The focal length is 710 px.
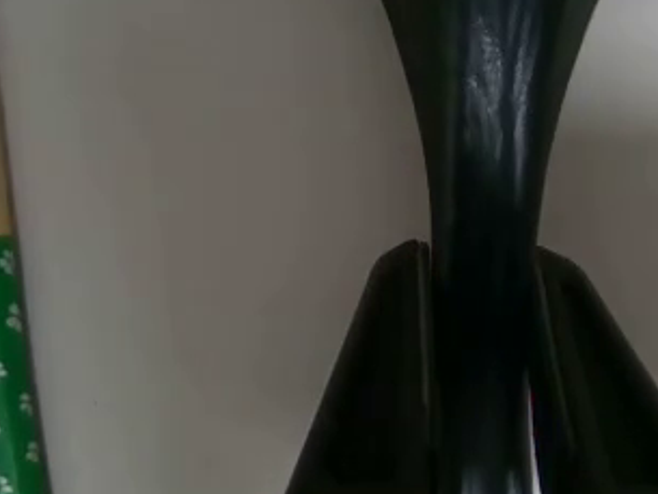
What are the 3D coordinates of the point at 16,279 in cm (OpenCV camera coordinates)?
(-6.7, 0.7, 16.3)

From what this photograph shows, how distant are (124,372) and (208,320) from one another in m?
0.024

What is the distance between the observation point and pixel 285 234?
0.160m

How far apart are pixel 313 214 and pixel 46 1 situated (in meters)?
0.070

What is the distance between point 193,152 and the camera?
0.523 feet

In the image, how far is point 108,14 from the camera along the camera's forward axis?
0.515ft

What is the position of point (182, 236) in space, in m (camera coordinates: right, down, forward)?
(-0.032, -0.002, 0.163)

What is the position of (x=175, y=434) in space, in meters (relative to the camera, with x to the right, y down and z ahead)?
(-0.035, 0.044, 0.170)

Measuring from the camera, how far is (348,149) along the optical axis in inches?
6.08

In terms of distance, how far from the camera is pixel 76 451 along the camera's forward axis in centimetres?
17.4

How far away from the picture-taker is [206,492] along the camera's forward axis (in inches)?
6.76

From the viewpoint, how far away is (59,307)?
0.168 metres

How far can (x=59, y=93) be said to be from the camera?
0.526ft

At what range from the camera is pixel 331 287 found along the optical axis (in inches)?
6.31

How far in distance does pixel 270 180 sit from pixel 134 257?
1.40 inches

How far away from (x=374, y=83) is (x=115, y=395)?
93 mm

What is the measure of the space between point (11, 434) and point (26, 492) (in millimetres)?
14

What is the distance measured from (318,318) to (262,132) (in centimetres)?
4.3
